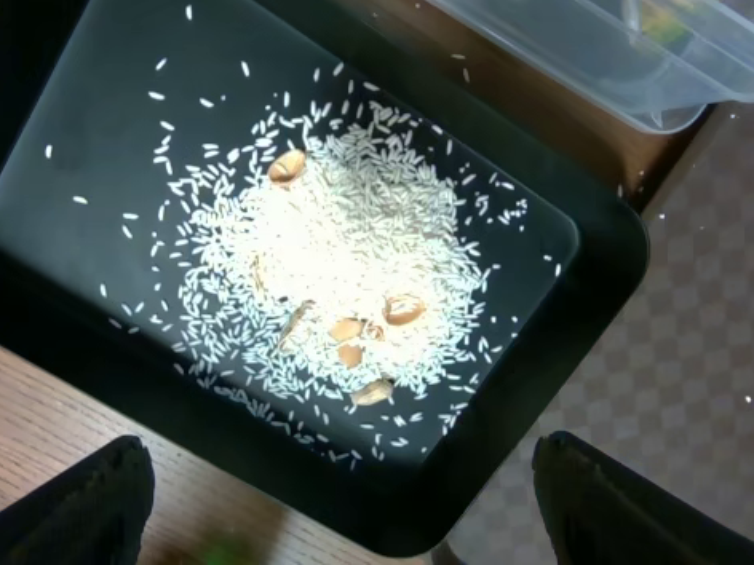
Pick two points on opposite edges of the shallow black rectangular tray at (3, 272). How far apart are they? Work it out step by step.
True size ≈ 18.8 cm
Opposite edges: (153, 428), (375, 32)
Apparent size = √((375 - 153)² + (428 - 32)²) = 454 px
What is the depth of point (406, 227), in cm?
24.1
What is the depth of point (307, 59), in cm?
22.7
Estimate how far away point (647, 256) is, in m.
0.208
